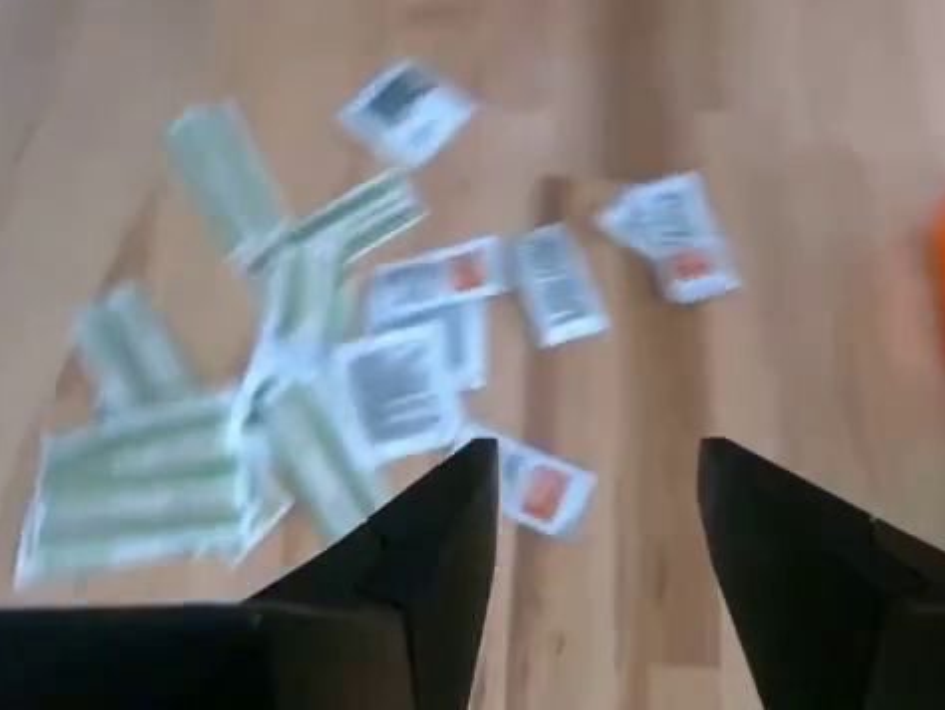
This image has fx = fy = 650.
will need to grip the green-and-white strip packet @ (x=142, y=373), how wide is it
Answer in metres. Format: JSON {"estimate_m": 0.04}
Tell me how far it is between the green-and-white strip packet @ (x=142, y=373) and the white printed packet @ (x=407, y=112). Answer in metres. Format: JSON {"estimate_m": 0.18}
Out of the green-and-white strip packet @ (x=142, y=373) and the white printed packet @ (x=407, y=112), which one is the farther away? Format: JSON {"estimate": "white printed packet"}
